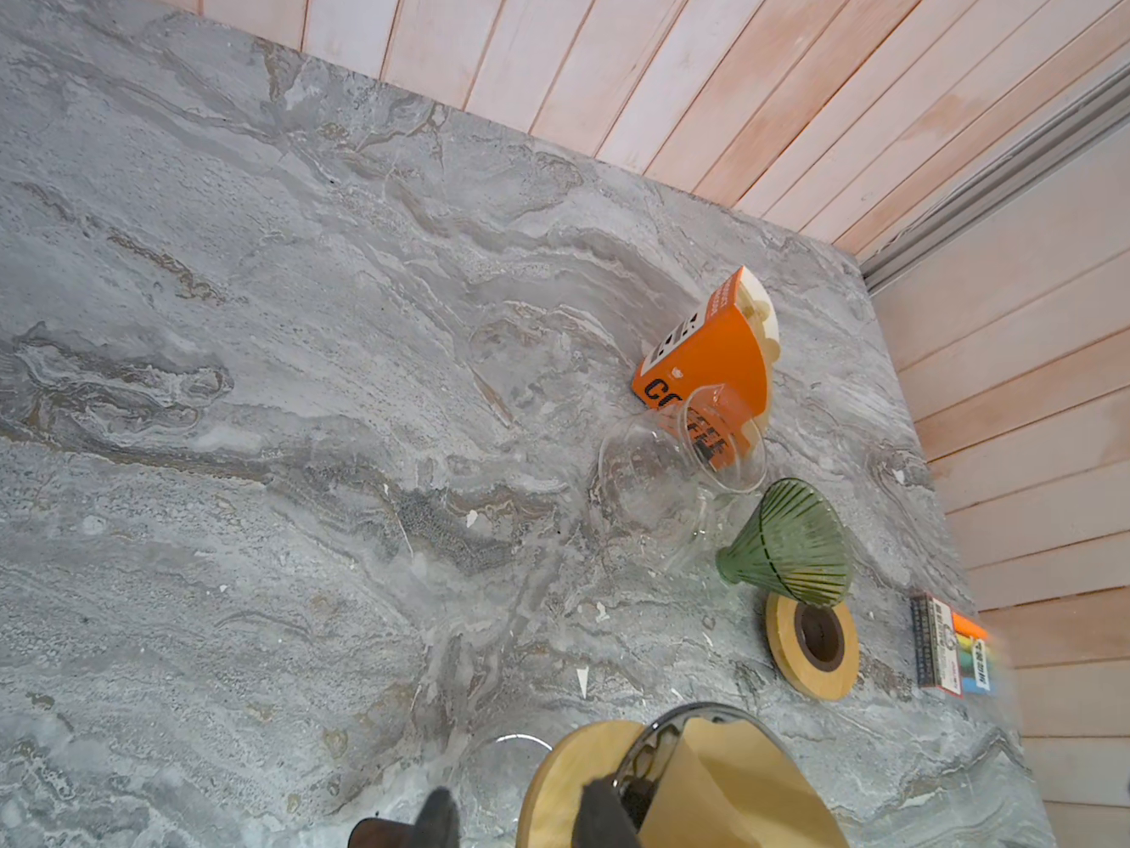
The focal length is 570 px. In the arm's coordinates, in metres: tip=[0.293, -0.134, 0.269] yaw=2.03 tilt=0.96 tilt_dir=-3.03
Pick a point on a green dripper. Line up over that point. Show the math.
Green dripper: at (803, 528)
Spot straight below the gripper: (306, 780)
Offset right in the image ≈ 0.360 m
Offset up in the image ≈ 0.166 m
Image right, in the arm's axes = (cos(yaw), sin(yaw)) = (cos(2.03), sin(2.03)) = (-0.443, 0.896)
Image up, in the arm's axes = (-sin(yaw), cos(yaw)) = (-0.896, -0.443)
Move = offset right × image right + offset up × image up = 0.360 × (-0.443, 0.896) + 0.166 × (-0.896, -0.443) = (-0.308, 0.249) m
Goal = tip + move = (0.293, -0.134) + (-0.308, 0.249) = (-0.015, 0.115) m
Length of the move = √((-0.308)² + 0.249²) = 0.396 m
Lined up before moving (within 0.02 m)? 0.396 ≥ 0.02, so no
